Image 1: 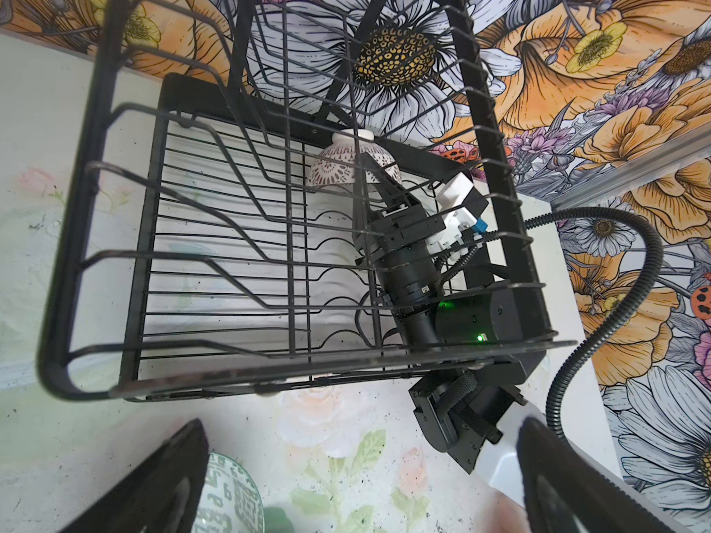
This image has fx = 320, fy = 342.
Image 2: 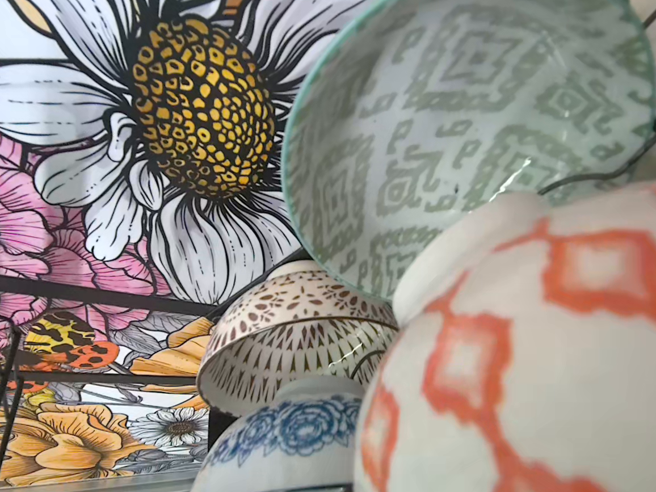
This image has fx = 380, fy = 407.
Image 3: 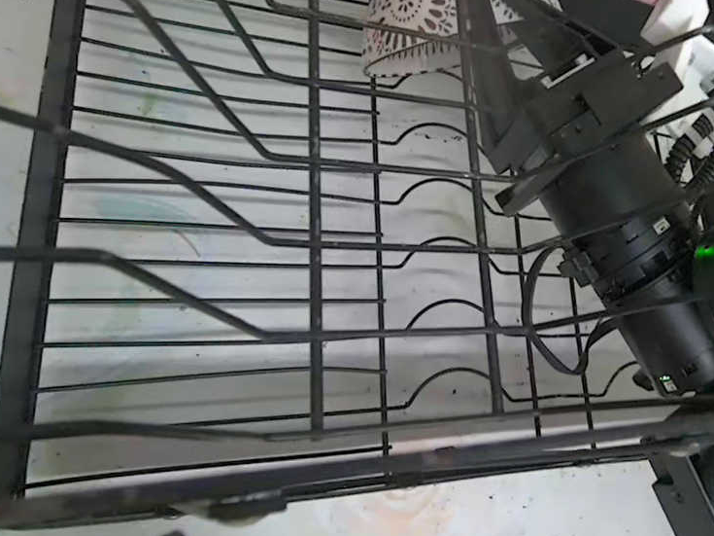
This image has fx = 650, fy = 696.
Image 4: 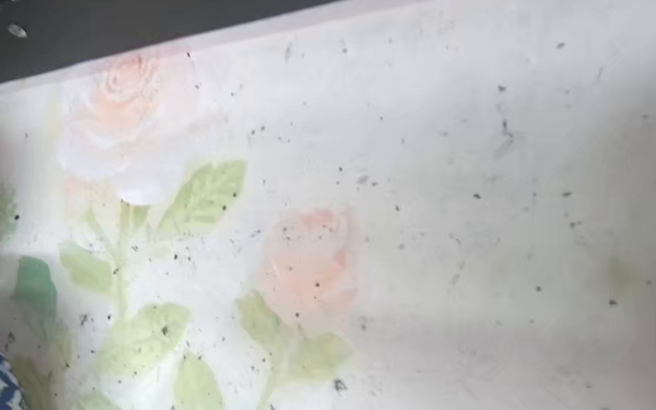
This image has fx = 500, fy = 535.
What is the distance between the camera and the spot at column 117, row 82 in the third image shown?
15.2 inches.
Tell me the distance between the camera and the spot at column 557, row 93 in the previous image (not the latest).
10.0 inches.
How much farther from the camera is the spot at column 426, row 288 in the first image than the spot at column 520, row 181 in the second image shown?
5.3 inches.
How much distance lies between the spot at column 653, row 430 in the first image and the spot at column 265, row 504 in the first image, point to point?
27.7 inches.
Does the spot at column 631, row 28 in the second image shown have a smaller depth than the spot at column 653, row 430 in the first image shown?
Yes.
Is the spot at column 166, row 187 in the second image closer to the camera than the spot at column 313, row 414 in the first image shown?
Yes.
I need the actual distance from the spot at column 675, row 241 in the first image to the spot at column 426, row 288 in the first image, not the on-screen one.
23.7 inches.
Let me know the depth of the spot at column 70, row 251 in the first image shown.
3.5 inches.
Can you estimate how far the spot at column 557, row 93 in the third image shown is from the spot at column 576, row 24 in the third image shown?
1.9 inches.
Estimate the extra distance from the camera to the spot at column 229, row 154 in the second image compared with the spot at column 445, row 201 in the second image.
3.3 inches.
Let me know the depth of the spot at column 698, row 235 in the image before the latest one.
9.8 inches.
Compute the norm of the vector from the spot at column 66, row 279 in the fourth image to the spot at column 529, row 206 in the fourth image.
8.7 inches.
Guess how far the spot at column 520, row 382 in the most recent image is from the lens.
7.2 inches.
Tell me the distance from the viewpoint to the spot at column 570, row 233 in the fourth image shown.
7.5 inches.
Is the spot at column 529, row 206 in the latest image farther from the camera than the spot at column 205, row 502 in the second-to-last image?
Yes.
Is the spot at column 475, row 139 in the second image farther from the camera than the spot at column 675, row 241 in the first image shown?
No.
